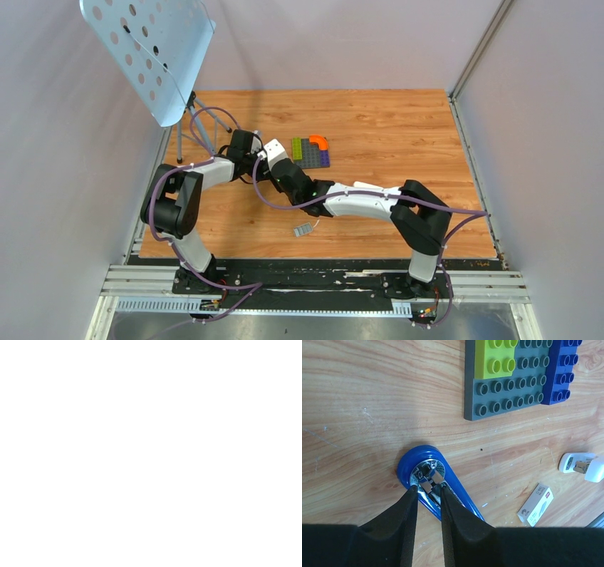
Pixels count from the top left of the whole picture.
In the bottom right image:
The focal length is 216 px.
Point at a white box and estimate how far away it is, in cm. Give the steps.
Position in the image: (536, 504)
Opposite edges: (522, 523), (549, 487)
Apparent size = sqrt((549 - 522)**2 + (523 - 487)**2) = 45 px
Actual size ~ 6.0 cm
Distance from the camera = focal length * actual size / apparent size = 216 * 6.0 / 45 = 28.8 cm
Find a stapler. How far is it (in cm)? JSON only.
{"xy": [426, 471], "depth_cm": 15.5}
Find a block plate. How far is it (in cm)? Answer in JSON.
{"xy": [512, 395], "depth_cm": 19.1}
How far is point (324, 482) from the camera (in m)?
0.130
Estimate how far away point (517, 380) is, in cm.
18.5
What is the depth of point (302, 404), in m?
0.111
